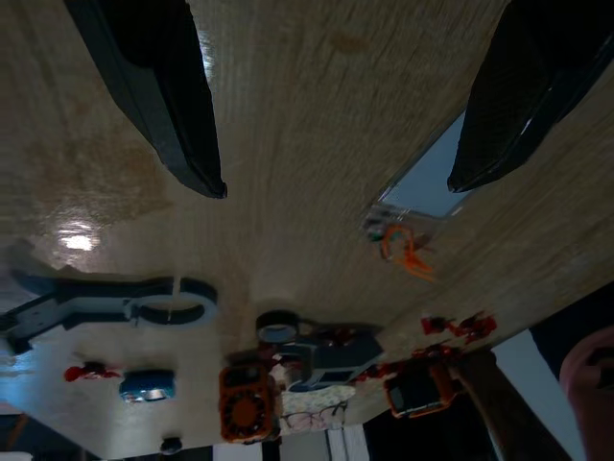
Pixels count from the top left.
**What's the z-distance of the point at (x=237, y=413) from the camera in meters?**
0.435 m.

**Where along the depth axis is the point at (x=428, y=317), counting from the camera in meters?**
0.432 m.

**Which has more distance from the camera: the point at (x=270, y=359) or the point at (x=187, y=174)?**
The point at (x=270, y=359).

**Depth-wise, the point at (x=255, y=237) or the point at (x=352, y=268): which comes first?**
The point at (x=255, y=237).

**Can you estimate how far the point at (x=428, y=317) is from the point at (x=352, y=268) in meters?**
0.175 m.

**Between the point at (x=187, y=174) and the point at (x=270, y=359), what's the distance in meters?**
0.412 m.

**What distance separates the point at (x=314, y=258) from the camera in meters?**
0.286 m.

